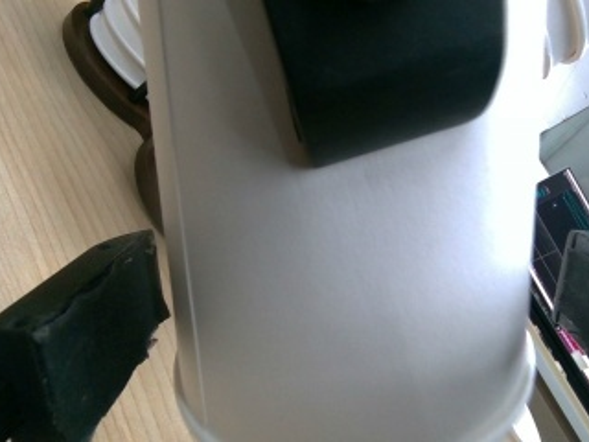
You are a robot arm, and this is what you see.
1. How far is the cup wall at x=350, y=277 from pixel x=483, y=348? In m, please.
0.027
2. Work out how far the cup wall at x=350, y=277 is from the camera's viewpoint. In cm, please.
5.9
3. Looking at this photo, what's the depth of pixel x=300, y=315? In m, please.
0.062
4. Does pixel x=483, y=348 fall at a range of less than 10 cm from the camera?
yes
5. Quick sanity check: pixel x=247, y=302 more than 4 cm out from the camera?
yes
